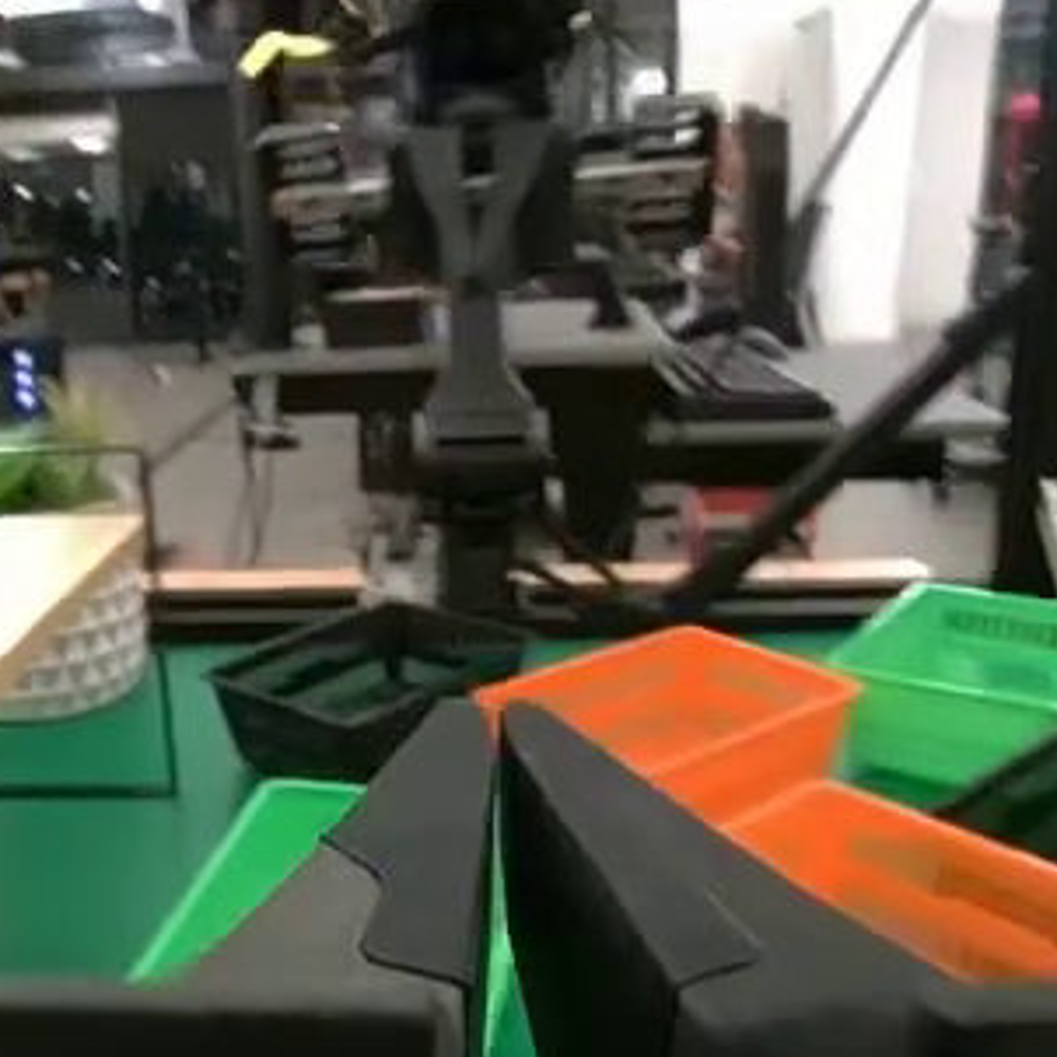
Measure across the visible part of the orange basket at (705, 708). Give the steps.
Real span ~ 14.1 cm
Edges: (550, 665), (829, 767)
Span in the image = sqrt((829 - 550)**2 + (767 - 665)**2) = 297 px
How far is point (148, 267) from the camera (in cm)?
411.2
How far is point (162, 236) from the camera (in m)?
4.091
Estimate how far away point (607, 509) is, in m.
1.188
